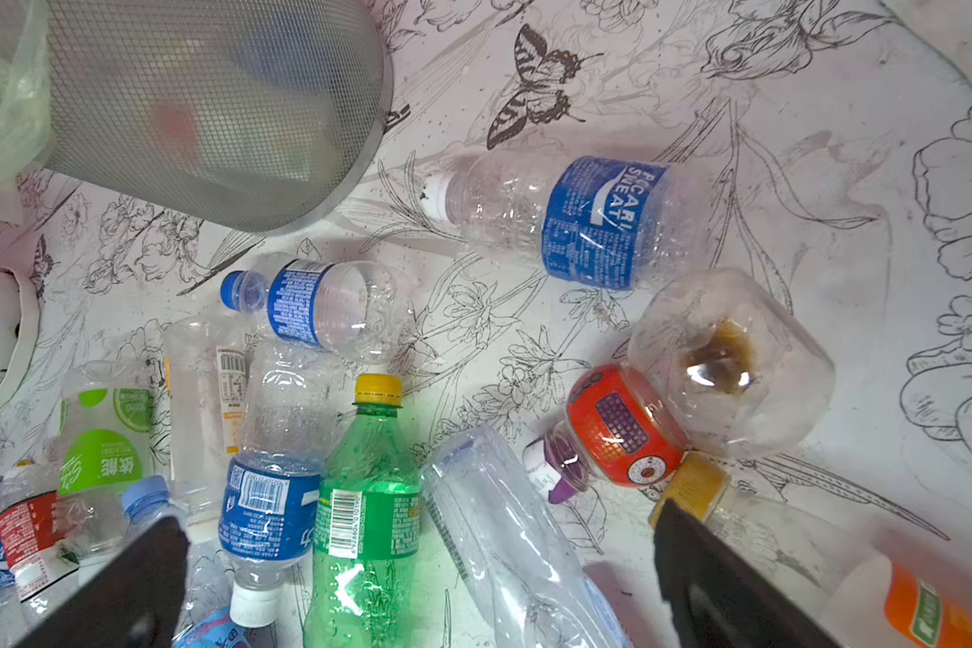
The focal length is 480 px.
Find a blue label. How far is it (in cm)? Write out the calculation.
Position in the image: (601, 192)
Edge pixels: (548, 203), (637, 229)
Apparent size = sqrt((637 - 548)**2 + (229 - 203)**2) = 93 px
Physical size ~ 4.5 cm
Depth = focal length * physical size / apparent size = 480 * 4.5 / 93 = 23.2 cm
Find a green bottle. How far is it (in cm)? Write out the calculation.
Position in the image: (359, 629)
Edge pixels: (315, 537), (417, 544)
Apparent size = sqrt((417 - 315)**2 + (544 - 537)**2) = 102 px
Physical size ~ 5.8 cm
Depth = focal length * physical size / apparent size = 480 * 5.8 / 102 = 27.3 cm
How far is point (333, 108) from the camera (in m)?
0.336
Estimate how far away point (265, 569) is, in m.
0.295
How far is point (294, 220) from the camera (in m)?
0.391
